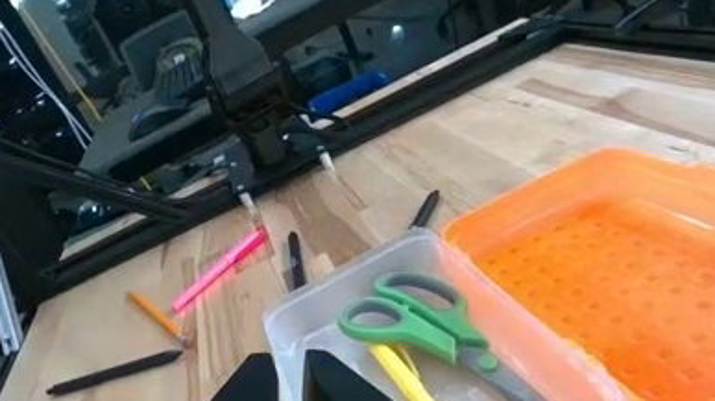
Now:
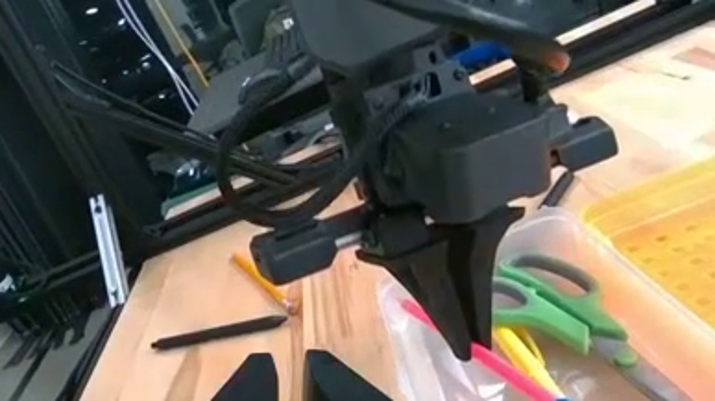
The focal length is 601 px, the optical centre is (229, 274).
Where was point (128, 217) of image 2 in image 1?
[19, 261]
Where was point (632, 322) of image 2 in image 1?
[491, 330]
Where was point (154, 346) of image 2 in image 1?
[49, 392]
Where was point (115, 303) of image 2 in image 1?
[9, 351]
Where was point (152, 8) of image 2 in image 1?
[41, 47]
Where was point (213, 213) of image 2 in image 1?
[106, 251]
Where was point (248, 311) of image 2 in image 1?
[144, 348]
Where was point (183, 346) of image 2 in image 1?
[79, 390]
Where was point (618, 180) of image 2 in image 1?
[475, 199]
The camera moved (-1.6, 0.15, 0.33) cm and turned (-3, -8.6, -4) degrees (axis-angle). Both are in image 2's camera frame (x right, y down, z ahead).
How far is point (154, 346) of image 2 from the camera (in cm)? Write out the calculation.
Match in image 1: (49, 392)
Lens distortion: small
Corrected for the turn = (49, 392) rotated by (3, 8.6, 4) degrees = (138, 347)
Disparity in x = 138 - 154 = -16 px
Pixels from centre = 138 - 229 = -91 px
Depth = (focal length * move right - pixels from centre * move ahead) / disparity = (601 * (-1.6) - (-91) * 0.33) / (-16) = (-961.6 - (-30.03)) / (-16) = -931.57 / (-16) = 58.2 cm
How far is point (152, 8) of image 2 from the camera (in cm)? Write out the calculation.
Match in image 1: (41, 47)
Lens distortion: small
Corrected for the turn = (41, 47) rotated by (3, 8.6, 4) degrees = (150, 9)
Disparity in x = 150 - 152 = -2 px, too small to triangulate
Estimated depth: about 353.0 cm
